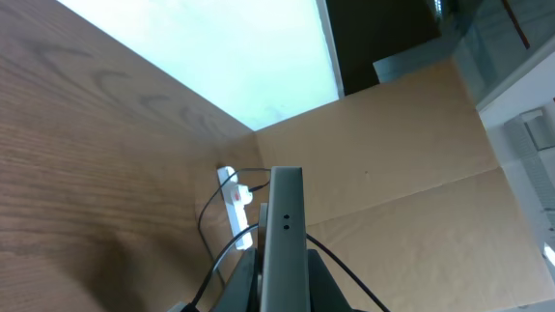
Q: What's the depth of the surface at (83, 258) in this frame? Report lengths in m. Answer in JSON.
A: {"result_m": 0.365}
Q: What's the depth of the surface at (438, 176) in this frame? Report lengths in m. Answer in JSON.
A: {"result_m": 0.999}
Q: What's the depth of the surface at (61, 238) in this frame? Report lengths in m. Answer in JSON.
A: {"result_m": 0.347}
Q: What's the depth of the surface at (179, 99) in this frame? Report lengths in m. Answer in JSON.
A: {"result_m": 0.721}
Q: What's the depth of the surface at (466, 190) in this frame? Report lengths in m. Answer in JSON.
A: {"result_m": 0.970}
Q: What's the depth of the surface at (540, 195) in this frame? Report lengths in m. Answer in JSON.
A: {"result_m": 2.769}
